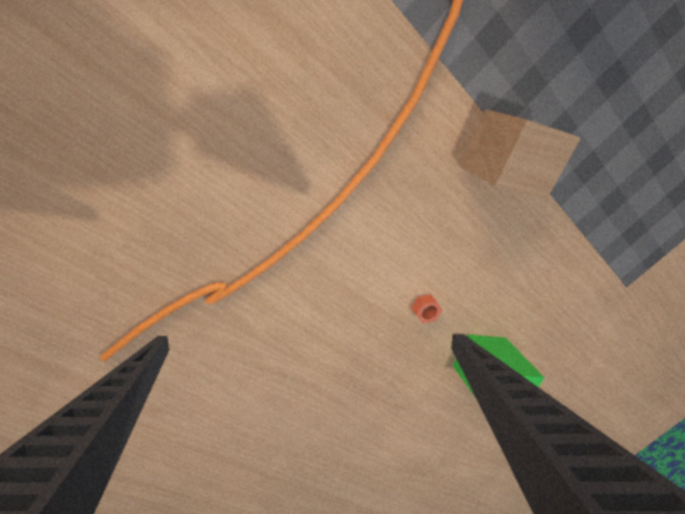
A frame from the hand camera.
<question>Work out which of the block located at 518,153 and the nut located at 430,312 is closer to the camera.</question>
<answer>Comparing the block located at 518,153 with the nut located at 430,312, the nearer to the camera is the block.</answer>
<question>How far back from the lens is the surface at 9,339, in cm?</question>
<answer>The distance from the camera to the surface at 9,339 is 20.9cm.</answer>
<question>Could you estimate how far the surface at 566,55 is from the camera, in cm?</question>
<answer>Seen from the camera, the surface at 566,55 lies at a depth of 21.9cm.</answer>
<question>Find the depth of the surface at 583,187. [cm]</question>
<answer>The z-distance from the camera to the surface at 583,187 is 26.6cm.</answer>
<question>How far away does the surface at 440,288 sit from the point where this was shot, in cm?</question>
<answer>In camera coordinates, the surface at 440,288 has a depth of 27.5cm.</answer>
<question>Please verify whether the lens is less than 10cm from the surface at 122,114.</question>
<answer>No.</answer>
